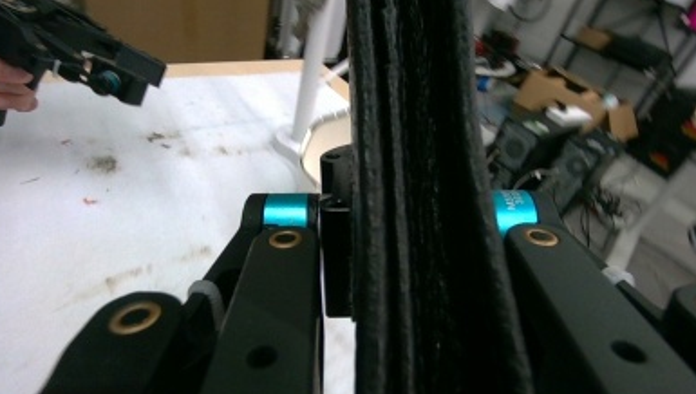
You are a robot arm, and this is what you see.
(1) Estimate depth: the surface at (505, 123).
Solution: roughly 1525 millimeters
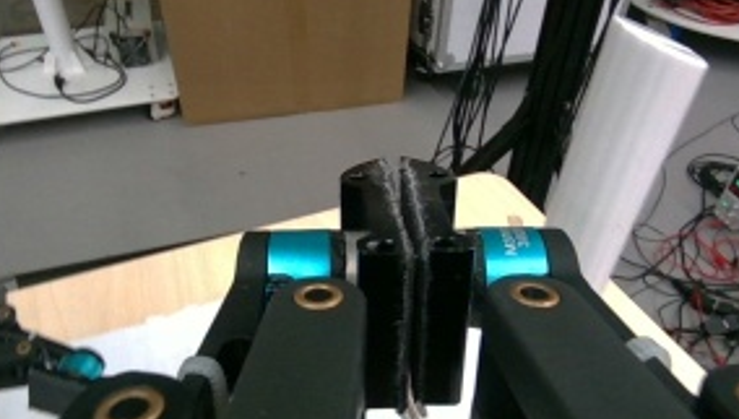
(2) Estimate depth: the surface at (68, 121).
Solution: roughly 1898 millimeters
